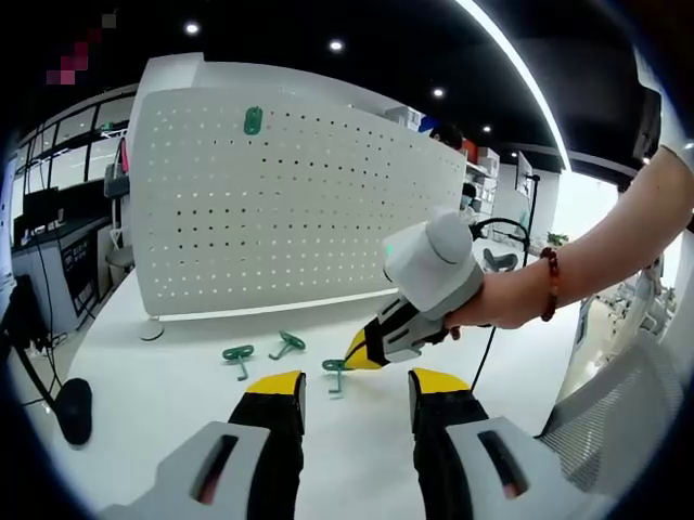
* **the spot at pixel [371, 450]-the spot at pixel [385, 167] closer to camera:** spot at pixel [371, 450]
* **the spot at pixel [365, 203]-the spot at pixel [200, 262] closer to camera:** spot at pixel [200, 262]
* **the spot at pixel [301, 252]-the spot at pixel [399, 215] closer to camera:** spot at pixel [301, 252]
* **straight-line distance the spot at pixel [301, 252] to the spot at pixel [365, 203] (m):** 0.149
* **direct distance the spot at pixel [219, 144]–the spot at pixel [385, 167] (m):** 0.297
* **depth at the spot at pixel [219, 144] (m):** 0.255
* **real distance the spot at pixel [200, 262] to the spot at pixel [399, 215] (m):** 0.388
